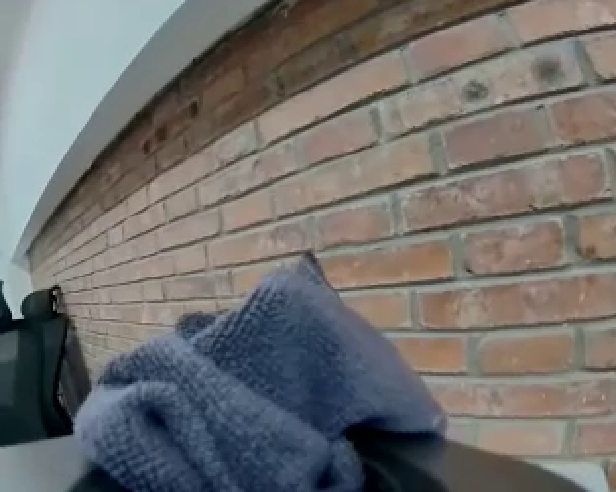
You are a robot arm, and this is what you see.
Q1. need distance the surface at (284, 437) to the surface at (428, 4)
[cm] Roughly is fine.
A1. about 45 cm

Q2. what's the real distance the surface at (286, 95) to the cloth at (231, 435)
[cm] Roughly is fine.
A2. about 46 cm

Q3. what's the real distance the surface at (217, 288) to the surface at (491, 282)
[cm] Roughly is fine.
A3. about 45 cm

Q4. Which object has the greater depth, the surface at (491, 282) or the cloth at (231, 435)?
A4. the surface at (491, 282)

